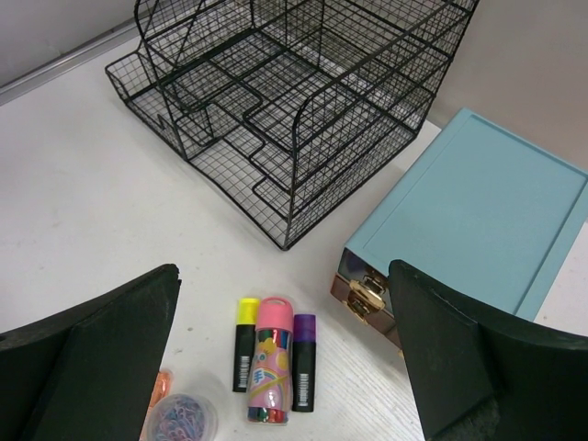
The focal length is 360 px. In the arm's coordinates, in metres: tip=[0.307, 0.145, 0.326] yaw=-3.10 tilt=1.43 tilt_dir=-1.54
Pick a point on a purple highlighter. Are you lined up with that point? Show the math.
Purple highlighter: pixel (303, 363)
Going straight down, the gripper lands at: (285, 377)
Offset right in the picture ≈ 0.020 m
Offset up in the picture ≈ 0.018 m
Picture right, in the arm's axes = (cos(yaw), sin(yaw)) = (cos(-3.10), sin(-3.10)) = (-0.999, -0.042)
Picture up, in the arm's axes = (-sin(yaw), cos(yaw)) = (0.042, -0.999)
Move = offset right · picture right + offset up · picture up = 0.020 · (-0.999, -0.042) + 0.018 · (0.042, -0.999) = (-0.019, -0.019) m
Target = tip + move = (0.307, 0.145) + (-0.019, -0.019) = (0.288, 0.126) m
Length of the move = √((-0.019)² + (-0.019)²) = 0.027 m
Lined up (within 0.02 m)? 0.027 ≥ 0.02, so no
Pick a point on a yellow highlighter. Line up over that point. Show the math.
Yellow highlighter: pixel (245, 353)
Going straight down, the gripper lands at: (285, 377)
Offset right in the picture ≈ -0.045 m
Offset up in the picture ≈ 0.030 m
Picture right, in the arm's axes = (cos(yaw), sin(yaw)) = (cos(-3.10), sin(-3.10)) = (-0.999, -0.042)
Picture up, in the arm's axes = (-sin(yaw), cos(yaw)) = (0.042, -0.999)
Move = offset right · picture right + offset up · picture up = -0.045 · (-0.999, -0.042) + 0.030 · (0.042, -0.999) = (0.046, -0.028) m
Target = tip + move = (0.307, 0.145) + (0.046, -0.028) = (0.353, 0.117) m
Length of the move = √(0.046² + (-0.028)²) = 0.054 m
Lined up before moving (within 0.02 m)? 0.054 ≥ 0.02, so no
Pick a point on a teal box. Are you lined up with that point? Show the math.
Teal box: pixel (487, 211)
Going straight down, the gripper lands at: (285, 377)
Offset right in the picture ≈ 0.193 m
Offset up in the picture ≈ 0.127 m
Picture right, in the arm's axes = (cos(yaw), sin(yaw)) = (cos(-3.10), sin(-3.10)) = (-0.999, -0.042)
Picture up, in the arm's axes = (-sin(yaw), cos(yaw)) = (0.042, -0.999)
Move = offset right · picture right + offset up · picture up = 0.193 · (-0.999, -0.042) + 0.127 · (0.042, -0.999) = (-0.187, -0.135) m
Target = tip + move = (0.307, 0.145) + (-0.187, -0.135) = (0.120, 0.010) m
Length of the move = √((-0.187)² + (-0.135)²) = 0.231 m
Lined up (within 0.02 m)? 0.231 ≥ 0.02, so no
